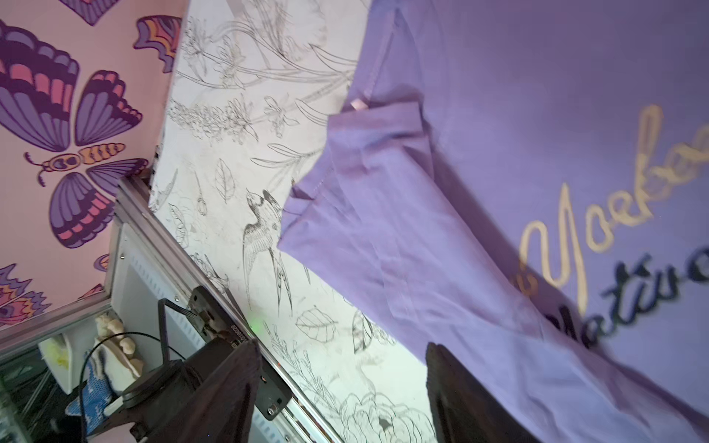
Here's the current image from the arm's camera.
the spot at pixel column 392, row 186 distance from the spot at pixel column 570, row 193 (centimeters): 11.6
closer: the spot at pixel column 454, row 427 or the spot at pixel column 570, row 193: spot at pixel column 454, row 427
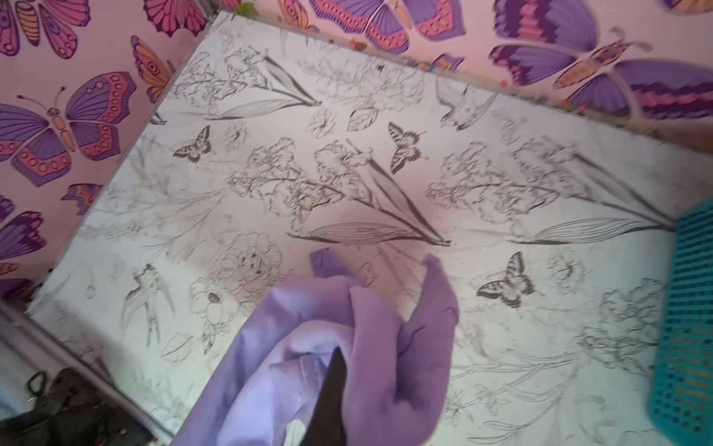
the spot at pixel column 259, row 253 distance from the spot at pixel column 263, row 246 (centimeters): 1.3
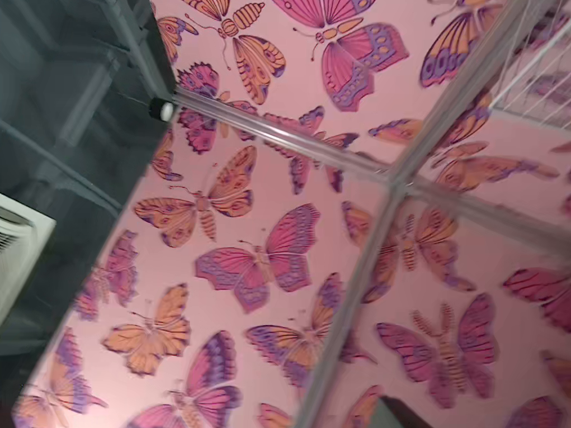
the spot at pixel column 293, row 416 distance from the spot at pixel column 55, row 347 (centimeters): 51.5
